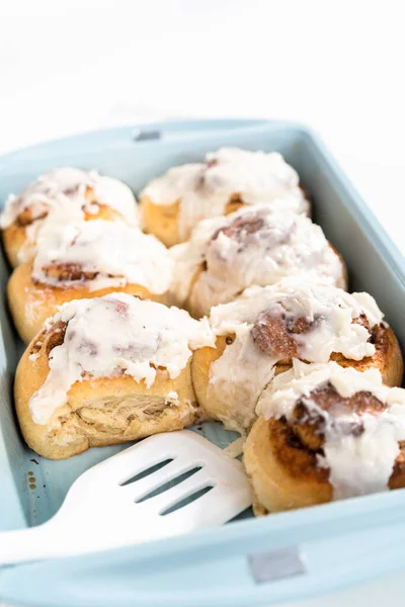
Next: overall length of the baked bun at pixel x=286, y=339.
9.3 centimetres
Depth estimate for the baked bun at pixel x=286, y=339, please.
48.6 centimetres
